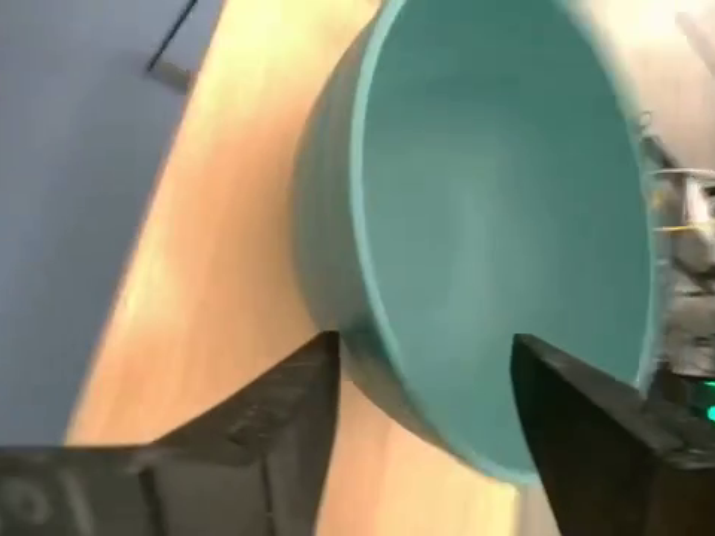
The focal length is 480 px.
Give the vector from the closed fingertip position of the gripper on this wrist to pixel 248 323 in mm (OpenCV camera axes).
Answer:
(-47, -3, 35)

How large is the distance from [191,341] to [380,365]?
0.057m

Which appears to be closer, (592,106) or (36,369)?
(592,106)

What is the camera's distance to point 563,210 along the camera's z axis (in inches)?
6.79

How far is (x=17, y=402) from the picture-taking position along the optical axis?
216mm

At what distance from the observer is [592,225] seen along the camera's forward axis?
0.550ft

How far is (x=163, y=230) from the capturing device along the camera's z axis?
0.132 m

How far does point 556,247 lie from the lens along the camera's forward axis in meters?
0.174

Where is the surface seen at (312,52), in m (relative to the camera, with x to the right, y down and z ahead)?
(-0.016, -0.078, 0.176)

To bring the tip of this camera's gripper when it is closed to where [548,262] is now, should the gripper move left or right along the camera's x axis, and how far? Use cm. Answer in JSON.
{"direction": "right", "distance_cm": 5.5}

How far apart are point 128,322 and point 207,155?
5.3 centimetres

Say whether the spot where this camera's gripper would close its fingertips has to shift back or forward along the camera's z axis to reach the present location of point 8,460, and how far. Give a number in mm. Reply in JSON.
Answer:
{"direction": "back", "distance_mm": 72}

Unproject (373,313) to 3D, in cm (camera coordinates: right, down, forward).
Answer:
(0.3, 0.9, 9.3)

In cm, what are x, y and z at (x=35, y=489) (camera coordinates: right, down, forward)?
(-2.5, 1.7, 3.8)

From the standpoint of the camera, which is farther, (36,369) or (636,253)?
(36,369)

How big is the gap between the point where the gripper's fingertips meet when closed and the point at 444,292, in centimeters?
6.7

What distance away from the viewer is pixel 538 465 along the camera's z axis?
0.295ft

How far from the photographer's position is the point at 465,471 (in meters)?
0.194

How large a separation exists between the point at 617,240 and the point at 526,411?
96 millimetres

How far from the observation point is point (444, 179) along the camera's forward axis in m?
0.175

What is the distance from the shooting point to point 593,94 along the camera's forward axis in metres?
0.152

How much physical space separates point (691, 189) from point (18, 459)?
10.566 ft

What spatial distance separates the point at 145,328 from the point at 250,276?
0.035 m

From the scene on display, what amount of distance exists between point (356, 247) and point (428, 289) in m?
0.084
